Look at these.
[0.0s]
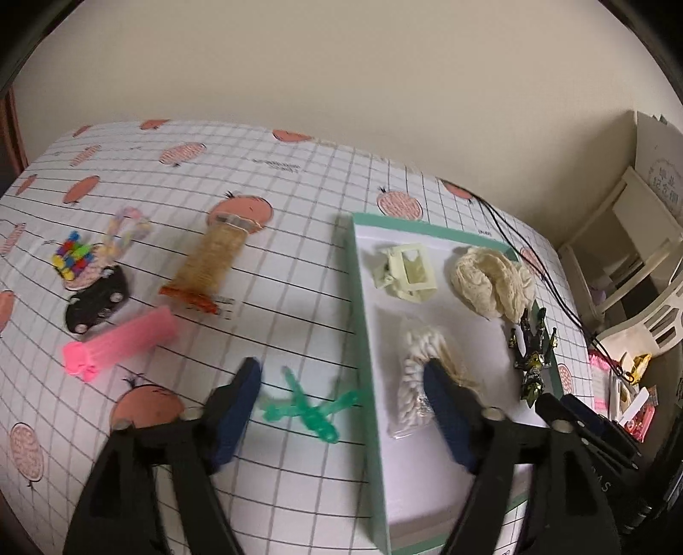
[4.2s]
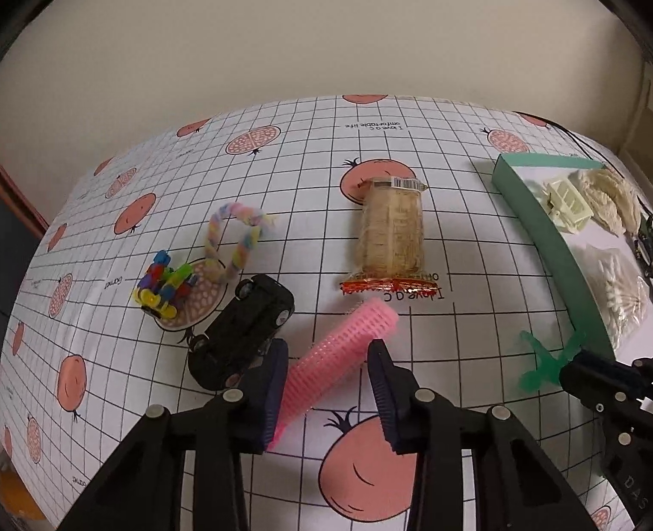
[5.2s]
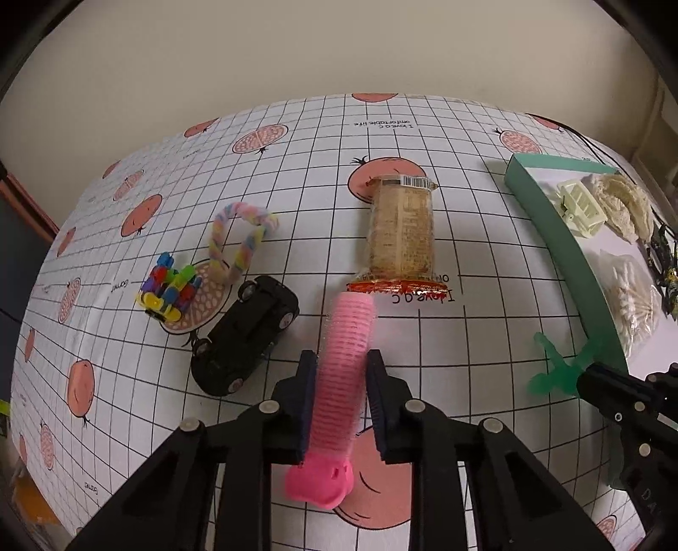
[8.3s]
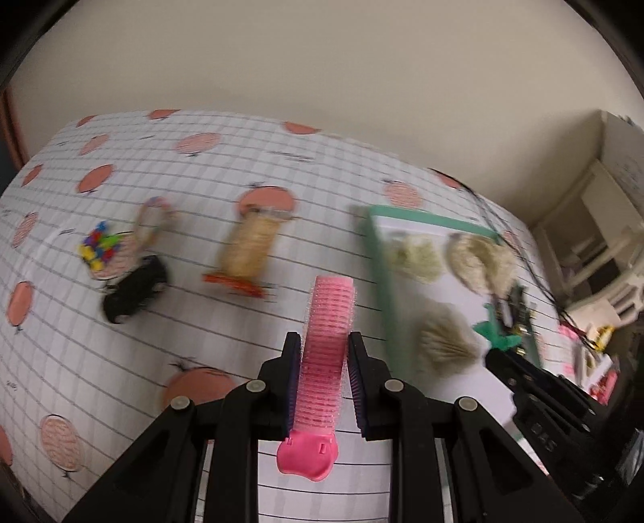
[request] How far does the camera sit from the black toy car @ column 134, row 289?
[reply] 163 mm, roughly.
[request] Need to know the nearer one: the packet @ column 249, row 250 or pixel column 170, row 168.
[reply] The packet @ column 249, row 250 is closest.
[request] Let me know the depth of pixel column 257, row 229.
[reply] The depth is 219 mm.
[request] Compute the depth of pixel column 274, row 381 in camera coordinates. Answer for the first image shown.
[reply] Roughly 179 mm from the viewpoint.
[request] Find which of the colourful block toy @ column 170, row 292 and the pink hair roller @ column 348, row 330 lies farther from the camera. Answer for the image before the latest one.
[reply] Looks like the colourful block toy.
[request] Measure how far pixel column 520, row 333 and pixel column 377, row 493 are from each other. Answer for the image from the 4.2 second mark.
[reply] Somewhere around 131 mm.
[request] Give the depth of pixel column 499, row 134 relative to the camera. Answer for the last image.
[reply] Approximately 338 mm.
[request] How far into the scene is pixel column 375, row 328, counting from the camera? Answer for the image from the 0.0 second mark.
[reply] I'd estimate 218 mm.
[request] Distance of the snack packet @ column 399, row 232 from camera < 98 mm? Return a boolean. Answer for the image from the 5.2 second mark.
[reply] false
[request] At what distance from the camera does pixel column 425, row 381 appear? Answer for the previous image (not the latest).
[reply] Maybe 132 mm.
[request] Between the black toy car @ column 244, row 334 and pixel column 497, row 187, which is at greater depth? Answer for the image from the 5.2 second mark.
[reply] That's pixel column 497, row 187.
